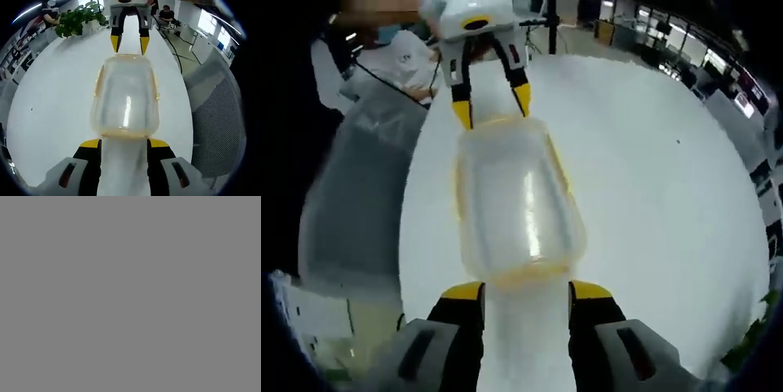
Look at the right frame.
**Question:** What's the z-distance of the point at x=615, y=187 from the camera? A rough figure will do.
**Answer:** The point at x=615, y=187 sits about 23 cm away.

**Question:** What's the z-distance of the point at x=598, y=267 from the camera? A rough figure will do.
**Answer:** The point at x=598, y=267 sits about 19 cm away.

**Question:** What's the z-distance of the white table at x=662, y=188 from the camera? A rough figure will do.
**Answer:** The white table at x=662, y=188 sits about 23 cm away.

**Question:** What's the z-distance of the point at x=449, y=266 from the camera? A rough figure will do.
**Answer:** The point at x=449, y=266 sits about 21 cm away.

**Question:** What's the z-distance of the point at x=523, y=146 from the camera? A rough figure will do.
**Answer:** The point at x=523, y=146 sits about 25 cm away.

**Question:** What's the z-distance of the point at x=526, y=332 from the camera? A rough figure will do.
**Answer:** The point at x=526, y=332 sits about 16 cm away.

